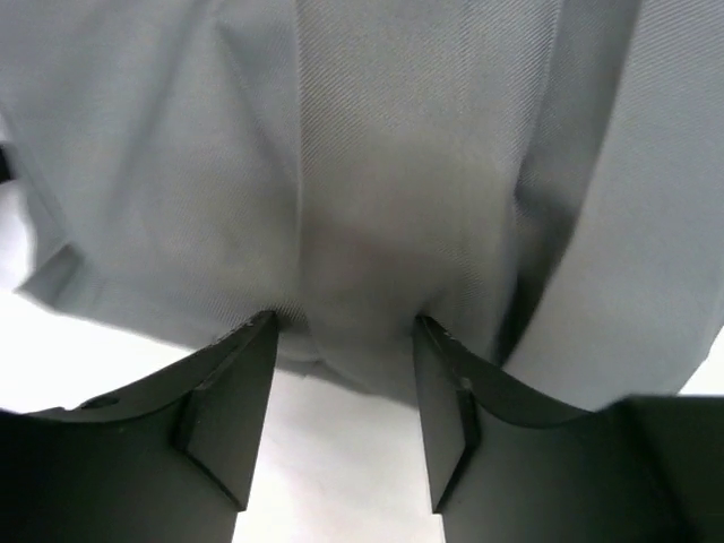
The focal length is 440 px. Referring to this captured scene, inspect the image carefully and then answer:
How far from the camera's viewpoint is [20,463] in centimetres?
4.2

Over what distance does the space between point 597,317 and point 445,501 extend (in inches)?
3.09

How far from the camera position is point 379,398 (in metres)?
0.225

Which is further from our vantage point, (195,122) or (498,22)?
(195,122)

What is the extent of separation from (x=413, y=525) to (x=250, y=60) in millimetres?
247

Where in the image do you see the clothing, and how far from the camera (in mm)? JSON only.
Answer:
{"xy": [373, 147], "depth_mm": 120}

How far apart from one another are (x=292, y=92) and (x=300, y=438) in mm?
181

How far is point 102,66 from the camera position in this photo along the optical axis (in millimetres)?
133

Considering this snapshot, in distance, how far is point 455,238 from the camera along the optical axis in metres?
0.129

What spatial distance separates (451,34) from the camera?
0.362 feet

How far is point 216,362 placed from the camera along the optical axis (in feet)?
0.327

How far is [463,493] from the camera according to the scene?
7.9cm

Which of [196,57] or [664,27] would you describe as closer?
[664,27]

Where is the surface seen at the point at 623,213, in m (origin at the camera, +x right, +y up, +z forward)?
(0.072, 0.018, 0.120)

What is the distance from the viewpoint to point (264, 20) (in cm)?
11.5

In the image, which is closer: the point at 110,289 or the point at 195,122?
the point at 195,122

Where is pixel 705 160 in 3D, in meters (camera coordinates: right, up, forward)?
(0.092, 0.032, 0.117)
